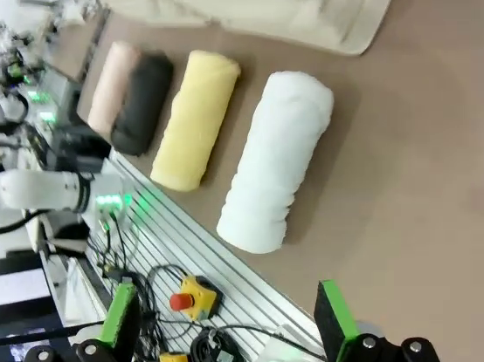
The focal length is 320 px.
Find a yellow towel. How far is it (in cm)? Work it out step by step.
Position in the image: (201, 101)
Opposite edges: (171, 113), (218, 130)
Span in the image = √((218 - 171)² + (130 - 113)²) = 50 px
True span ≈ 7.3 cm
Depth = focal length × true span / span in the image = 320 × 7.3 / 50 = 46.7 cm
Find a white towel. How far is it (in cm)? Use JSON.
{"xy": [294, 108], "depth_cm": 30.8}
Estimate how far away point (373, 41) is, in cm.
31.7
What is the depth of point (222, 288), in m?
0.672
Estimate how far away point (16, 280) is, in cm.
100.9
